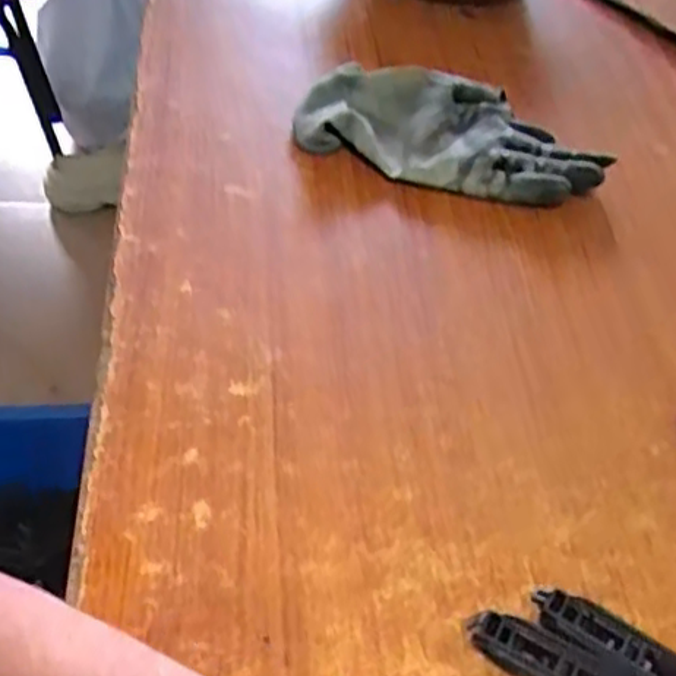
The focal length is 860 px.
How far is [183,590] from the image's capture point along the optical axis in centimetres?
36.5

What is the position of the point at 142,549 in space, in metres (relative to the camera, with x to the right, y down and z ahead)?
(-0.085, 0.092, 0.375)

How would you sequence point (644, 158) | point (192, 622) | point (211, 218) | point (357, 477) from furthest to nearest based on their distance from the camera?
point (644, 158)
point (211, 218)
point (357, 477)
point (192, 622)

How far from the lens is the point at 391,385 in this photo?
0.455 meters

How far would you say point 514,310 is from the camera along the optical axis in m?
0.504

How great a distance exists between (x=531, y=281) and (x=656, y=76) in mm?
292

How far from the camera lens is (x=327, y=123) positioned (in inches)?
22.44

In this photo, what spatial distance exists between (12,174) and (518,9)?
105.2cm

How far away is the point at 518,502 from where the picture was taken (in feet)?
1.372

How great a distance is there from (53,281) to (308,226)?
2.879 ft

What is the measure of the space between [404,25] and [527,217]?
26.8 cm

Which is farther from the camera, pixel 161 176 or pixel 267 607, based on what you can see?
pixel 161 176

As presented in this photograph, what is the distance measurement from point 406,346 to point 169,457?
0.145 meters

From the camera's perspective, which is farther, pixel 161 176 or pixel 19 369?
pixel 19 369

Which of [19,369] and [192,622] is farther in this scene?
[19,369]

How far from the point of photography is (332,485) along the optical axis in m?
0.408

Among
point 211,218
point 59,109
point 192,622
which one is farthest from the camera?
point 59,109

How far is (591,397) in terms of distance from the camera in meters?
0.471

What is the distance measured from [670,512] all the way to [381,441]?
14.6cm

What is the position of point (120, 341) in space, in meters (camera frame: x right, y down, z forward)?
(-0.115, 0.002, 0.453)

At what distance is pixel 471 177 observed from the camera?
56.6 centimetres

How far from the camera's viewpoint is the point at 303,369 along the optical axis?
0.453 metres

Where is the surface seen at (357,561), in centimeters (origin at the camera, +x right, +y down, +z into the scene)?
(0.9, 10.0, 38.5)
